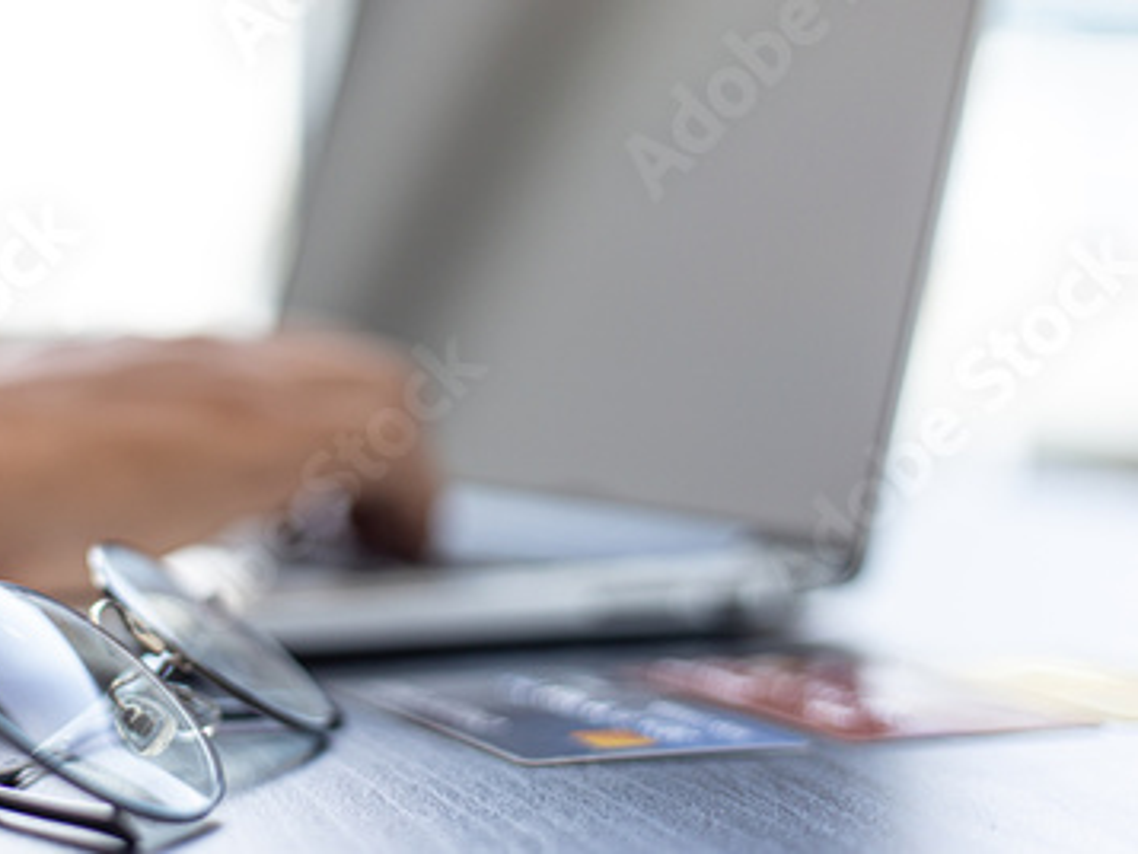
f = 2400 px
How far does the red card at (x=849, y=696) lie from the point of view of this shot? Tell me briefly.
Roughly 47.9 cm from the viewpoint.

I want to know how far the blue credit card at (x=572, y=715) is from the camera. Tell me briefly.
45.3 cm.

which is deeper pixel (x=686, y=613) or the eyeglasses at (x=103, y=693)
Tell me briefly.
Pixel (x=686, y=613) is farther.

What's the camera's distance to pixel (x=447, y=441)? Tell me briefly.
68.5 cm or so.

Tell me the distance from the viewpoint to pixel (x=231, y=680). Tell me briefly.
It's 42.2 cm away.

